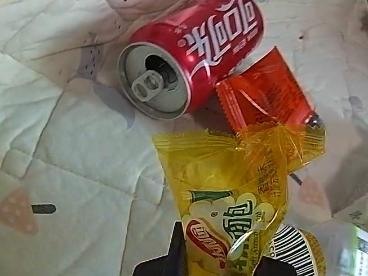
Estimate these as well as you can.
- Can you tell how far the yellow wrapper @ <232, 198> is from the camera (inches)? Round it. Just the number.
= 4
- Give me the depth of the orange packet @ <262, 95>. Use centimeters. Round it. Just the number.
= 24
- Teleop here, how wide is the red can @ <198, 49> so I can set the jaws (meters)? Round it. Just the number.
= 0.05
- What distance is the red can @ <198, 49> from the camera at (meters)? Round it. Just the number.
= 0.20
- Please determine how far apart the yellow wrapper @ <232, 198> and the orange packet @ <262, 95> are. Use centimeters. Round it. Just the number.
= 14
